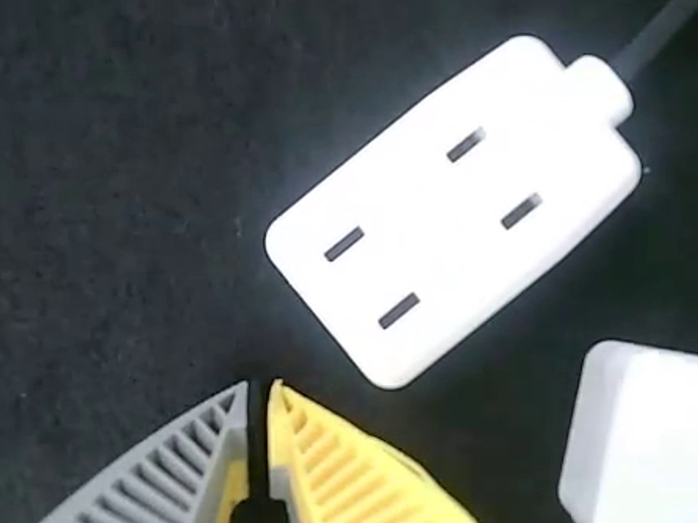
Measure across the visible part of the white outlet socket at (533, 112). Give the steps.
Real span ≈ 2.7 cm
Edges: (487, 55), (612, 210)
Span in pixels = √((612 - 487)² + (210 - 55)²) = 199 px
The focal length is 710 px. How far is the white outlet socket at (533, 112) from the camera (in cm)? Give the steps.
Depth = focal length · real span / span in pixels = 710 · 2.7 / 199 = 9.6 cm
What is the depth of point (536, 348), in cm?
11.9
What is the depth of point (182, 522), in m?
0.09
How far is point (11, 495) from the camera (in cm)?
12.2
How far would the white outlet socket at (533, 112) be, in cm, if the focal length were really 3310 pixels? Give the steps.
Depth = focal length · real span / span in pixels = 3310 · 2.7 / 199 = 44.9 cm
